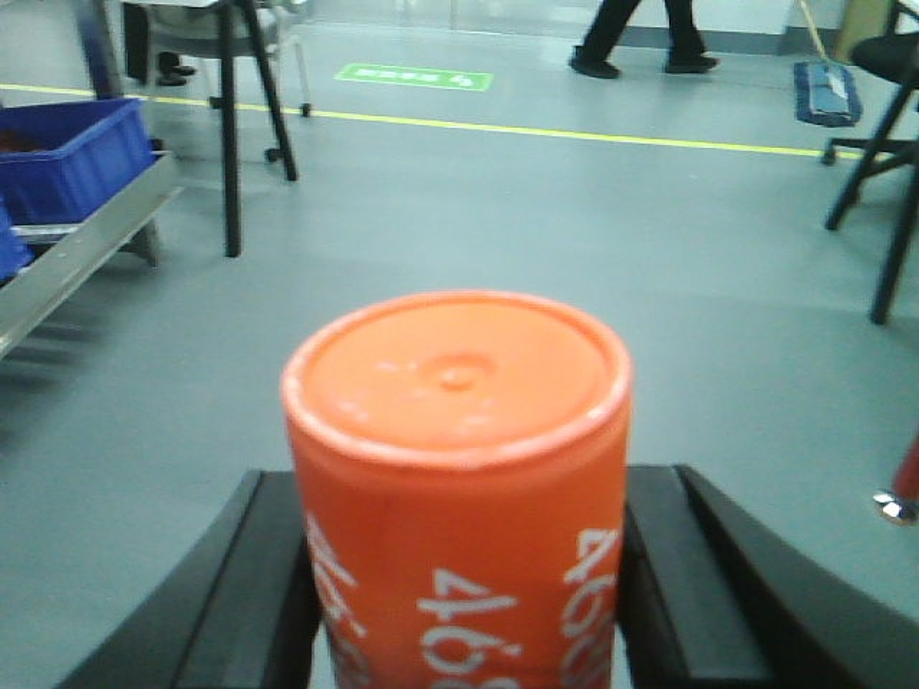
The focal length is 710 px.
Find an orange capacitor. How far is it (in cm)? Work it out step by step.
Location: (457, 419)
Edges: (299, 489), (623, 489)
Apparent size = 623 − 299 = 324 px
Physical size ≈ 4.0 cm
Distance from the camera = focal length × physical size ÷ apparent size = 710 × 4.0 ÷ 324 = 8.8 cm
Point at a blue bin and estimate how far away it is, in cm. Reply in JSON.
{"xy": [94, 142], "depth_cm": 158.5}
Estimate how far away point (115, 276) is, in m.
2.017
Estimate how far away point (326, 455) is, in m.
0.080
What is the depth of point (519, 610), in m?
0.084
